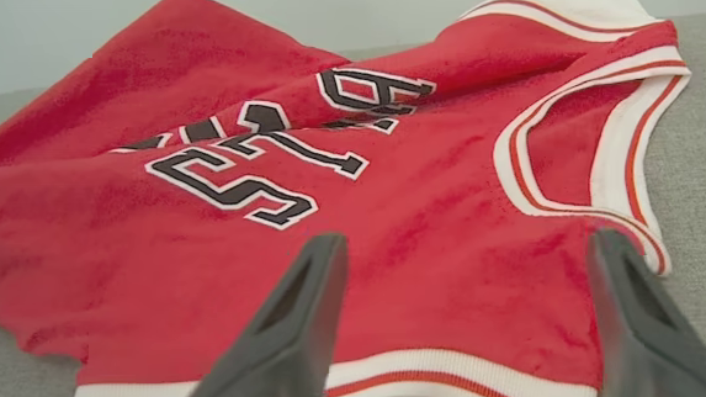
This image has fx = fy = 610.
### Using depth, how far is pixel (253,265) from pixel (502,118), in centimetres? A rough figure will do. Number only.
14

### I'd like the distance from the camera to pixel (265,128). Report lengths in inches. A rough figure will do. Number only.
12

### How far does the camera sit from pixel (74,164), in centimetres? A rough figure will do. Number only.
28

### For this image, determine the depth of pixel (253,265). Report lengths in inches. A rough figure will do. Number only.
10

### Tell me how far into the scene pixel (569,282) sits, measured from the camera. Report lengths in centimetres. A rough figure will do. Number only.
18

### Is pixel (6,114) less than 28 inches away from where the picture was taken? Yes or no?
yes

